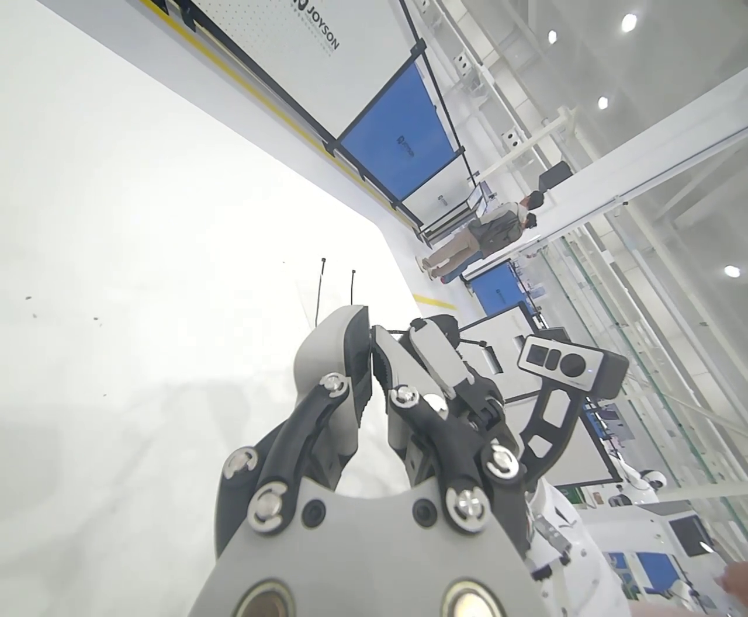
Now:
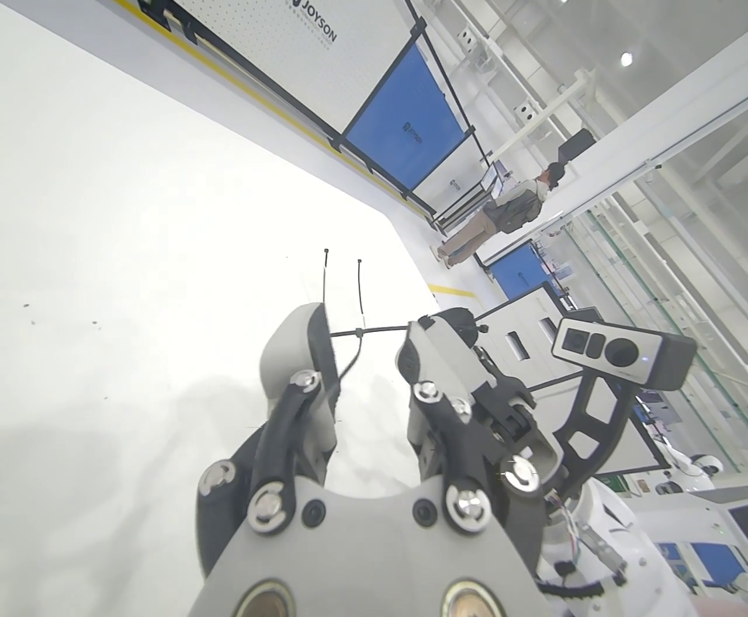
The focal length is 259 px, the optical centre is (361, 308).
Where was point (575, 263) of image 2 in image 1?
[548, 285]
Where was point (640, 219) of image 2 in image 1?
[607, 249]
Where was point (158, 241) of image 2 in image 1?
[160, 238]
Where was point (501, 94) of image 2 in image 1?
[490, 119]
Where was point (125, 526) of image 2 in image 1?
[115, 526]
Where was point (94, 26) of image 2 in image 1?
[88, 0]
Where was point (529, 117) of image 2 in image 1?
[515, 144]
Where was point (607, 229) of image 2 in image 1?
[578, 255]
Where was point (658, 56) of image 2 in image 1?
[630, 104]
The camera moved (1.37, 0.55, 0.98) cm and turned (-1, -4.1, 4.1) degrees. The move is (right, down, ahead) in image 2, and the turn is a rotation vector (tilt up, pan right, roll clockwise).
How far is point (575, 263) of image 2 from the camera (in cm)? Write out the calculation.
Match in image 1: (548, 285)
Lens distortion: small
Corrected for the turn = (548, 285) rotated by (1, 4.1, -4.1) degrees = (576, 264)
Shift in x = 576 - 575 = 1 px, too small to triangulate
Depth ≈ 350.3 cm
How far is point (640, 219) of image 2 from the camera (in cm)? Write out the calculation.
Match in image 1: (607, 249)
Lens distortion: small
Corrected for the turn = (607, 249) rotated by (1, 4.1, -4.1) degrees = (641, 220)
Shift in x = 641 - 640 = 1 px, too small to triangulate
Depth ≈ 315.4 cm
